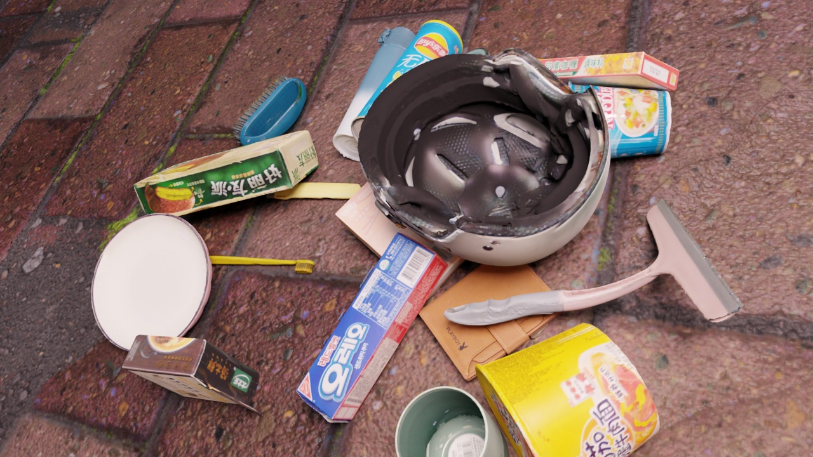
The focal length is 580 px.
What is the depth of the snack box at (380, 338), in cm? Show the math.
Edges: (424, 247), (318, 414)
True size ≈ 21.6 cm
Size in the image = √((424 - 318)² + (414 - 247)²) = 198 px
Depth = focal length × true size / size in the image = 580 × 21.6 / 198 = 63.3 cm
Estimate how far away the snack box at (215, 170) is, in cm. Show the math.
Edges: (138, 200), (316, 152)
True size ≈ 26.7 cm
Size in the image = √((316 - 138)² + (200 - 152)²) = 184 px
Depth = focal length × true size / size in the image = 580 × 26.7 / 184 = 84.2 cm
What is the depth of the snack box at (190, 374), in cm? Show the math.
Edges: (127, 353), (258, 382)
True size ≈ 15.5 cm
Size in the image = √((258 - 127)² + (382 - 353)²) = 134 px
Depth = focal length × true size / size in the image = 580 × 15.5 / 134 = 67.1 cm
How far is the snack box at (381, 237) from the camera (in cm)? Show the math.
Edges: (347, 200), (446, 280)
True size ≈ 15.4 cm
Size in the image = √((446 - 347)² + (280 - 200)²) = 127 px
Depth = focal length × true size / size in the image = 580 × 15.4 / 127 = 70.3 cm
